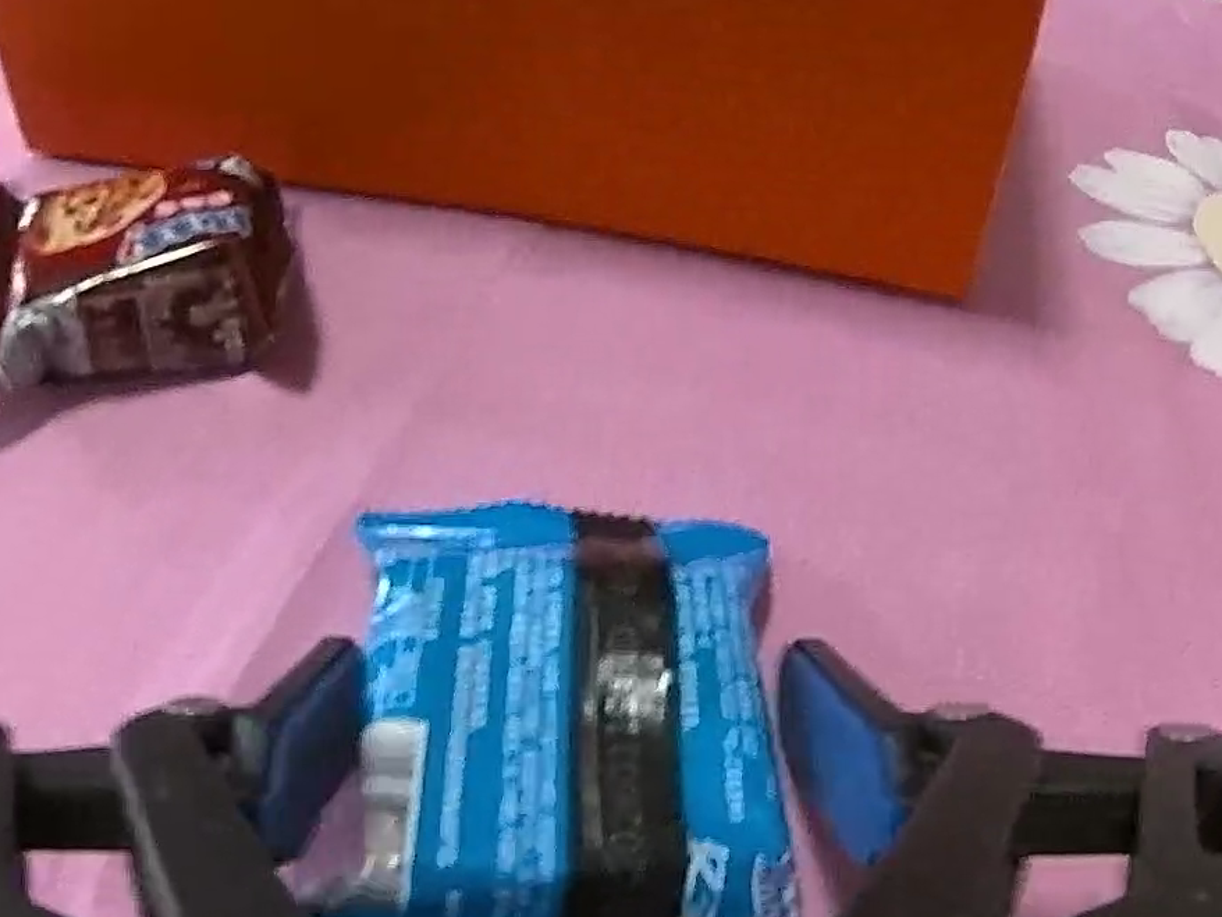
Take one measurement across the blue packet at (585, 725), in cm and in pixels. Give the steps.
Real size ≈ 4.9 cm
Edges: (362, 738), (768, 716)
Size in pixels = √((768 - 362)² + (738 - 716)²) = 407 px
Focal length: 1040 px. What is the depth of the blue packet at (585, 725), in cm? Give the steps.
Distance = focal length × real size / size in pixels = 1040 × 4.9 / 407 = 12.5 cm
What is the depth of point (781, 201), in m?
0.23
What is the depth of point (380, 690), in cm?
12.3
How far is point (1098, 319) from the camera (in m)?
0.23
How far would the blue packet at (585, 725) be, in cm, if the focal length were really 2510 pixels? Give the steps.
Distance = focal length × real size / size in pixels = 2510 × 4.9 / 407 = 30.2 cm
